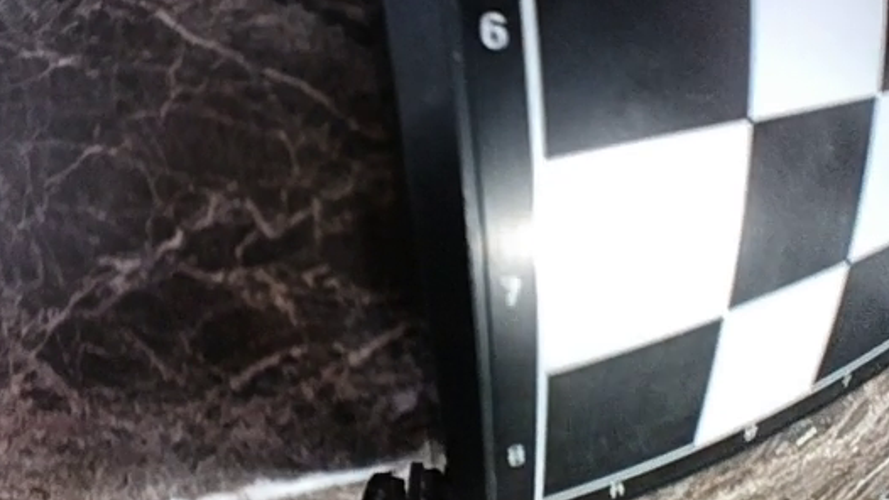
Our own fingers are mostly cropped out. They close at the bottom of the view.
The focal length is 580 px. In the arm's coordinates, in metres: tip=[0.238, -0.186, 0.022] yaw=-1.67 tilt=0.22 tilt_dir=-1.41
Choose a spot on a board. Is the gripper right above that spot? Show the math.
Board: at (673, 53)
Spot straight below the gripper: (398, 460)
Error right in the image ~ 0.031 m
Error up in the image ~ 0.074 m
Image right, in the arm's axes = (cos(yaw), sin(yaw)) = (cos(-1.67), sin(-1.67)) = (-0.099, -0.995)
Image up, in the arm's axes = (-sin(yaw), cos(yaw)) = (0.995, -0.099)
Move = error right * image right + error up * image up = 0.031 * (-0.099, -0.995) + 0.074 * (0.995, -0.099) = (0.071, -0.038) m
Goal = tip + move = (0.238, -0.186) + (0.071, -0.038) = (0.309, -0.224) m
Length of the move = sqrt(0.071**2 + (-0.038)**2) = 0.081 m
Lined up (within 0.02 m)? 0.081 >= 0.02, so no
